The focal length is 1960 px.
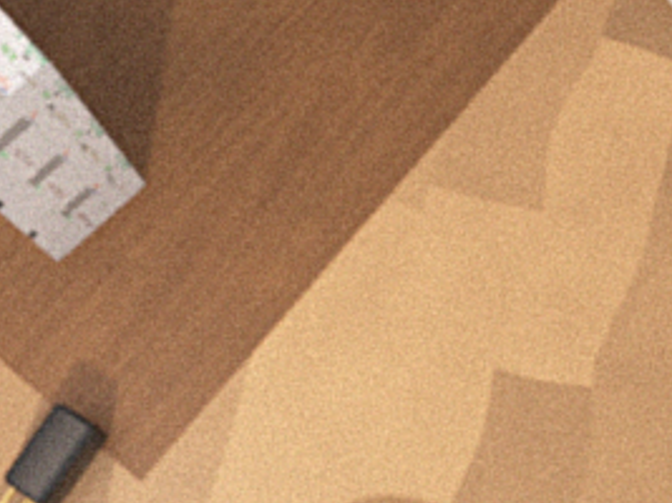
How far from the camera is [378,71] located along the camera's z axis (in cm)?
100.8

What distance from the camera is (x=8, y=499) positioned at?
955 millimetres

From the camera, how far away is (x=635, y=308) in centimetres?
97.0

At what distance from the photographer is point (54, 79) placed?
2.697 feet

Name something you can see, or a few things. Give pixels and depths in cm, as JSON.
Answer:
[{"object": "charger", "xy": [51, 461], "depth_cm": 94.5}]

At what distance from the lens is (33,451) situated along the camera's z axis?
0.947m

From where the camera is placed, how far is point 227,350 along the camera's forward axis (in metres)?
0.985

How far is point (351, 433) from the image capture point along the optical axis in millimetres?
971
